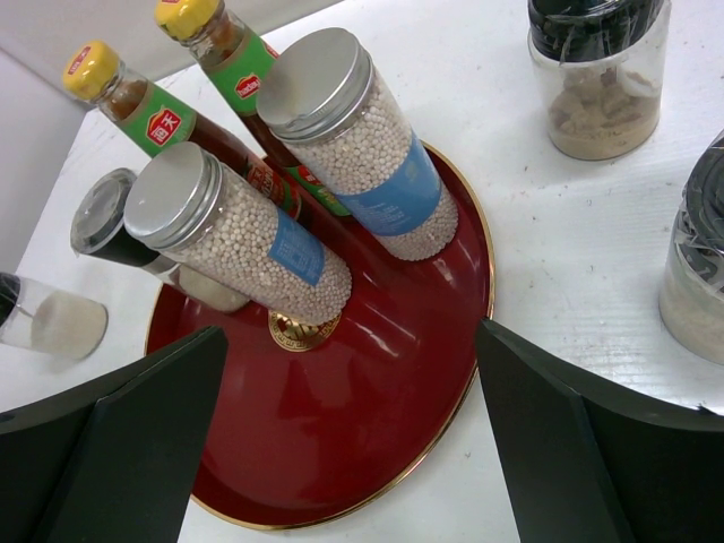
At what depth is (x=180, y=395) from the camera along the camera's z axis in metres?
0.113

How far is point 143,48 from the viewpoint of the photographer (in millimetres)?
639

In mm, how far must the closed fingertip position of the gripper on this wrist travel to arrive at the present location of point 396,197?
118

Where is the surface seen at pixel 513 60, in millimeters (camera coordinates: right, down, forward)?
(117, -169, 347)

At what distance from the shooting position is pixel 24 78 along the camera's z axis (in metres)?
0.709

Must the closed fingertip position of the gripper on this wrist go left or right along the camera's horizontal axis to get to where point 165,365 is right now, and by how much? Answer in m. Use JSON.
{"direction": "left", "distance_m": 0.042}

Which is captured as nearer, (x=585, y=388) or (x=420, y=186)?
(x=585, y=388)

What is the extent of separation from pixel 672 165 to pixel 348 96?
0.663 feet

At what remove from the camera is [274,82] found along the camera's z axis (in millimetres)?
213

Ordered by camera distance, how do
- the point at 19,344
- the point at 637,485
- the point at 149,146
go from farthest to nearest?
1. the point at 19,344
2. the point at 149,146
3. the point at 637,485

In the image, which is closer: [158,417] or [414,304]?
[158,417]

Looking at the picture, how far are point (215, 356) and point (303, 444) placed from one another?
0.186m

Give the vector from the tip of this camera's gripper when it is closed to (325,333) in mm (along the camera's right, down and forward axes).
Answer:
(-23, 23, 179)

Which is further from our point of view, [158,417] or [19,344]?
[19,344]

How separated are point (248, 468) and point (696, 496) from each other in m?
0.309

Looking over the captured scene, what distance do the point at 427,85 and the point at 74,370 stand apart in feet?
1.494

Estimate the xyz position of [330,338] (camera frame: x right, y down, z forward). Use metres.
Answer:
(-0.024, 0.046, 0.325)

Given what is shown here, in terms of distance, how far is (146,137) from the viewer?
0.267m

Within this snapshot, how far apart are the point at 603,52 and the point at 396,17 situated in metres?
0.285

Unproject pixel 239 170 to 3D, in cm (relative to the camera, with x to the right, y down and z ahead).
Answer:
(-8.7, -7.3, 30.9)

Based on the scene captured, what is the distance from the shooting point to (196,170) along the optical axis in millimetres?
217

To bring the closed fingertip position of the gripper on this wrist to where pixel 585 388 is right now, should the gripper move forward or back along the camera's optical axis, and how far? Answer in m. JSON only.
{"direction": "back", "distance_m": 0.063}

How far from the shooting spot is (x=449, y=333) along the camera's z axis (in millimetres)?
283

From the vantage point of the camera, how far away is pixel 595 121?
0.827 ft

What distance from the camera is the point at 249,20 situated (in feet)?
1.908

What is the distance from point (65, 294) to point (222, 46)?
352mm

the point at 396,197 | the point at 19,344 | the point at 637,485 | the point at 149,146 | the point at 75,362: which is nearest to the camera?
the point at 637,485
